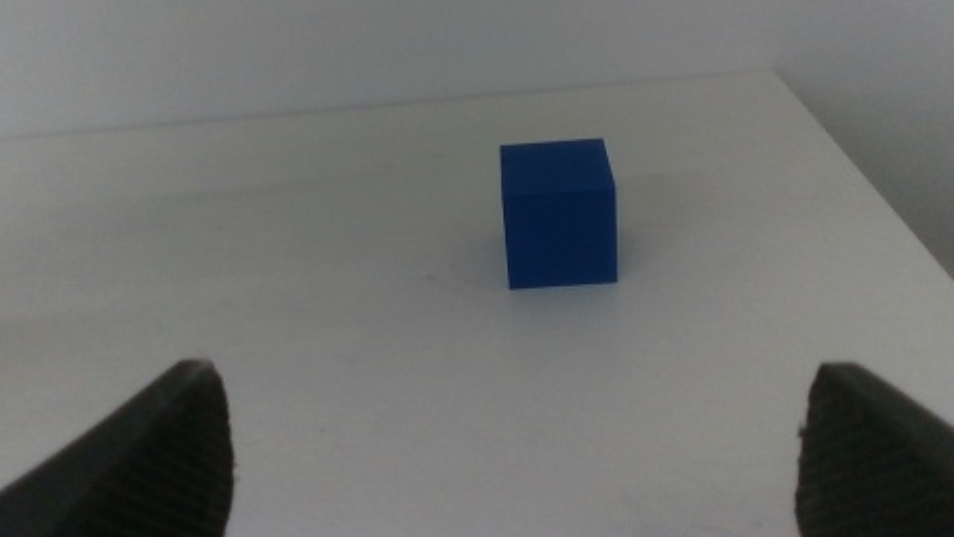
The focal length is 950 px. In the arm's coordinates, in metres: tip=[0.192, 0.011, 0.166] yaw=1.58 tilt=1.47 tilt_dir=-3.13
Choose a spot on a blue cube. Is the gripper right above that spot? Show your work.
Blue cube: at (557, 215)
Going straight down, the gripper lands: below the picture
Error right in the picture ≈ 0.026 m
Error up in the picture ≈ 0.287 m
Picture right, in the arm's axes = (cos(yaw), sin(yaw)) = (cos(1.58), sin(1.58)) = (-0.009, 1.000)
Picture up, in the arm's axes = (-sin(yaw), cos(yaw)) = (-1.000, -0.009)
Move = error right × picture right + error up × picture up = 0.026 × (-0.009, 1.000) + 0.287 × (-1.000, -0.009) = (-0.287, 0.023) m
Goal = tip + move = (0.192, 0.011) + (-0.287, 0.023) = (-0.095, 0.034) m
Length of the move = √((-0.287)² + 0.023²) = 0.288 m
Lined up (within 0.02 m)? 0.288 ≥ 0.02, so no
